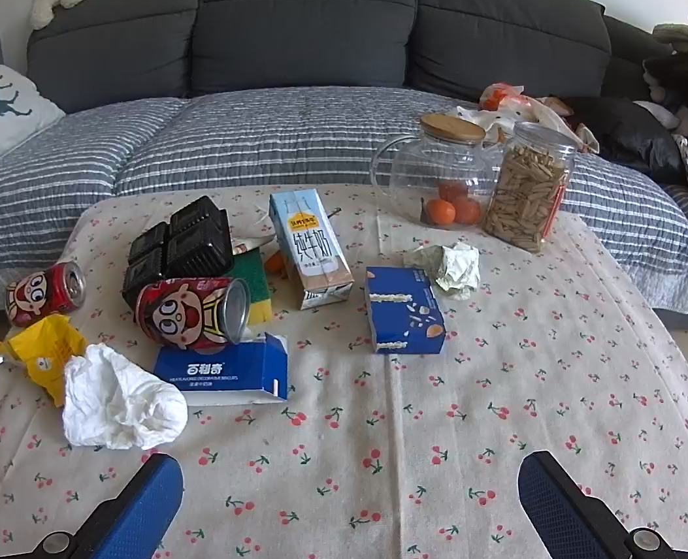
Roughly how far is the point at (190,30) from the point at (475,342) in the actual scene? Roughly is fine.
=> 42 in.
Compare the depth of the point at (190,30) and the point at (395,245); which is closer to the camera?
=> The point at (395,245).
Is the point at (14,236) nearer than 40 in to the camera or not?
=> Yes.
